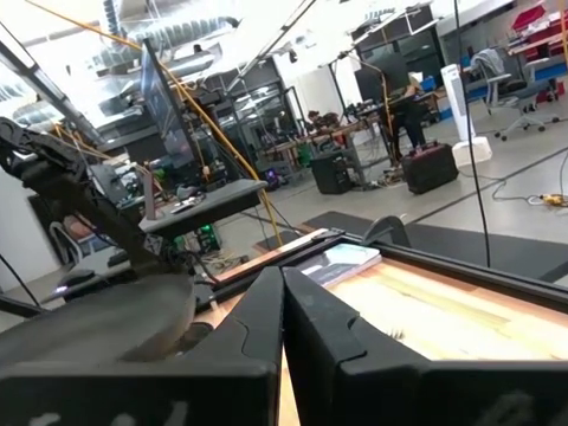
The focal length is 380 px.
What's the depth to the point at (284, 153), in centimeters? 563.1
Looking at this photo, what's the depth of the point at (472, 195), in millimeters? 3315
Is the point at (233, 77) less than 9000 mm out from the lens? Yep.
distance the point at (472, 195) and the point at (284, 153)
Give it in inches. 113.5
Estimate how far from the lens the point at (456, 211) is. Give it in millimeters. 3092
